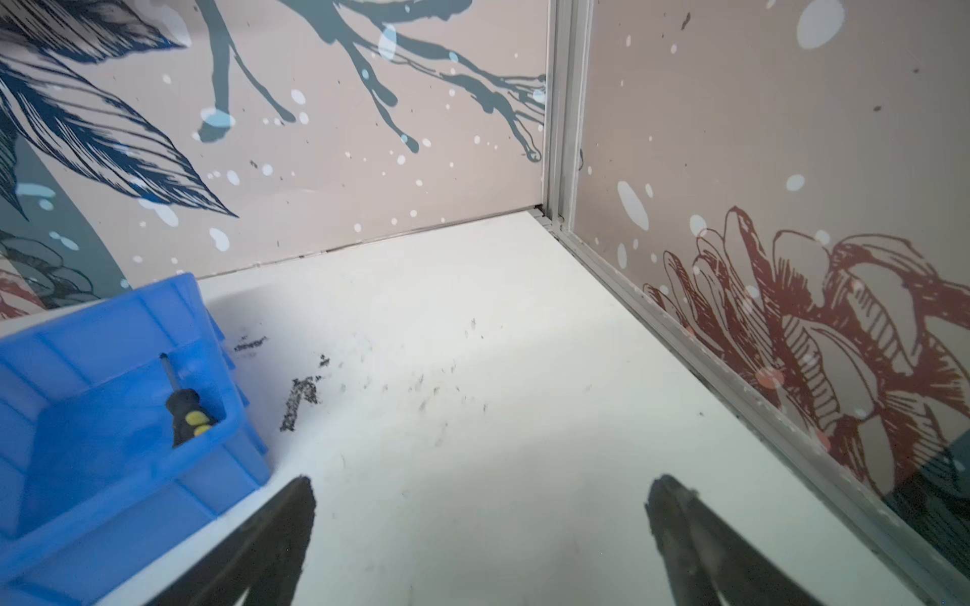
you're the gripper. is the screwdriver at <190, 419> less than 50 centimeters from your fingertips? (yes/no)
yes
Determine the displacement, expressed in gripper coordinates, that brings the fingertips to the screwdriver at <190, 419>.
18.6 centimeters left / 7.6 centimeters down / 10.2 centimeters forward
